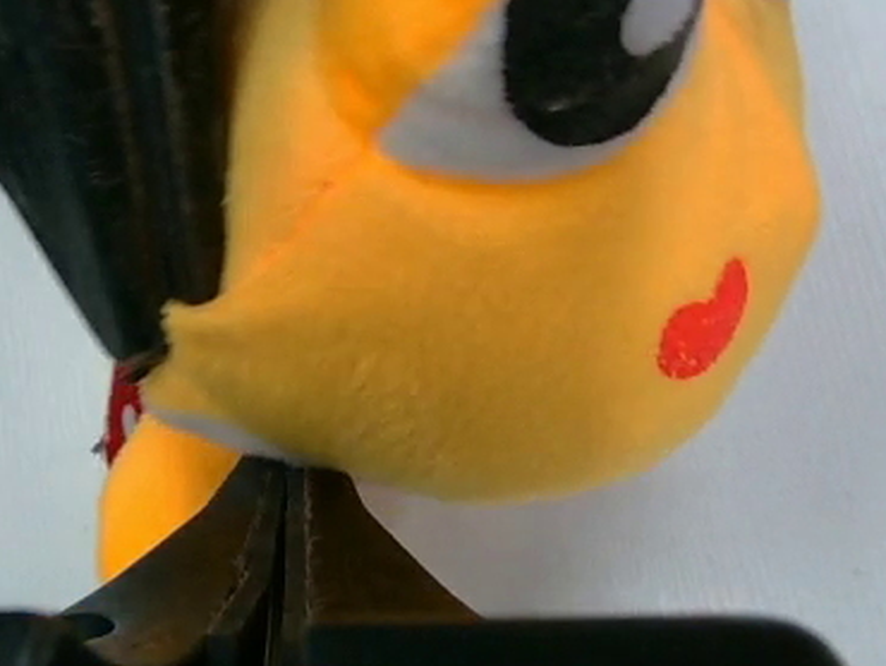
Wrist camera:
the yellow toy seen at <523, 188> distance from fingertips (millimeters): 70
